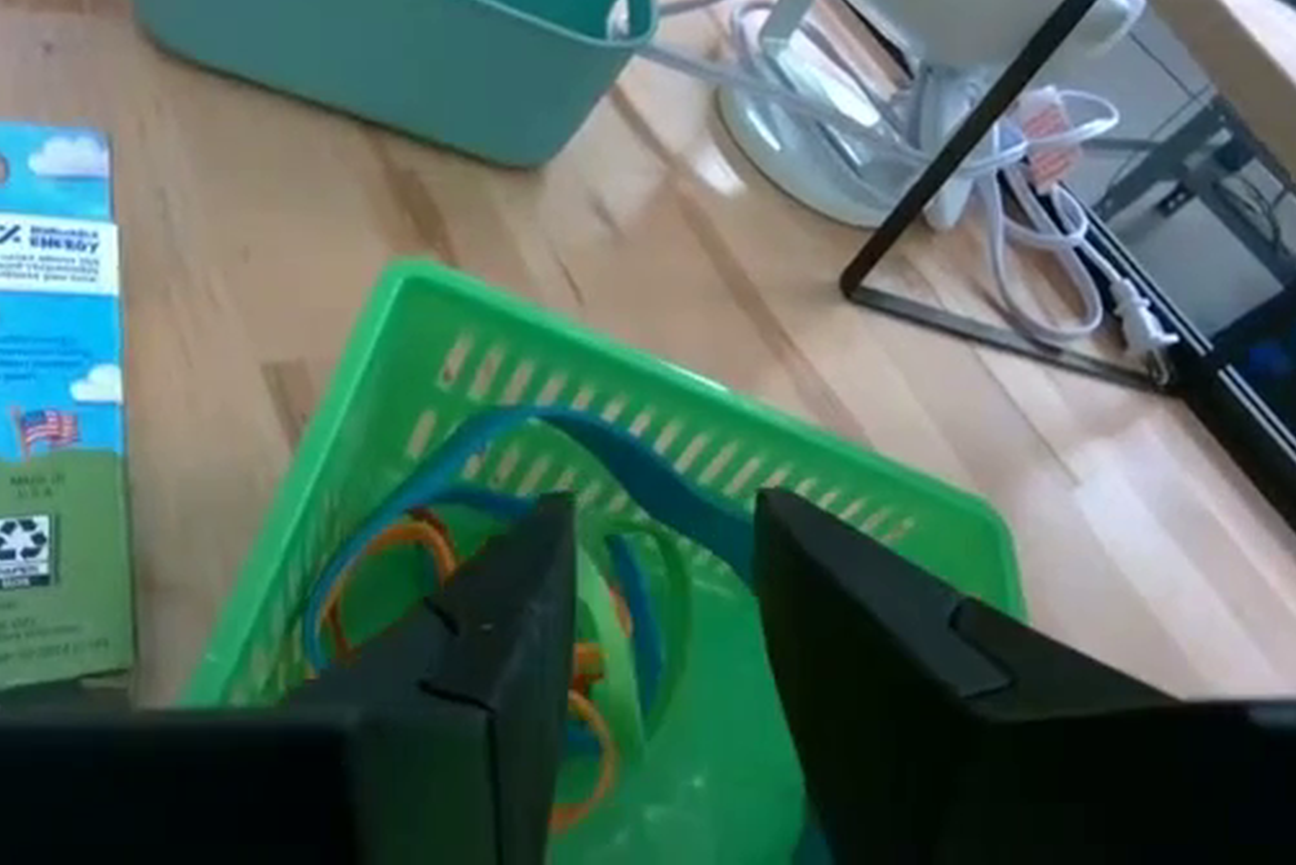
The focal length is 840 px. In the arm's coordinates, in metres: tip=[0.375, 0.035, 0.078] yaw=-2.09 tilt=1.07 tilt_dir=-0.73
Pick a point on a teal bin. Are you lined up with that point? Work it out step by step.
Teal bin: at (435, 34)
Going straight down, the gripper lands at: (494, 742)
Gap right in the image ≈ -0.046 m
Gap up in the image ≈ 0.174 m
Image right, in the arm's axes = (cos(yaw), sin(yaw)) = (cos(-2.09), sin(-2.09)) = (-0.496, -0.868)
Image up, in the arm's axes = (-sin(yaw), cos(yaw)) = (0.868, -0.496)
Move = gap right * image right + gap up * image up = -0.046 * (-0.496, -0.868) + 0.174 * (0.868, -0.496) = (0.174, -0.046) m
Target = tip + move = (0.375, 0.035) + (0.174, -0.046) = (0.549, -0.011) m
Length of the move = sqrt(0.174^2 + (-0.046)^2) = 0.180 m
Lined up (within 0.02 m)? 0.180 >= 0.02, so no
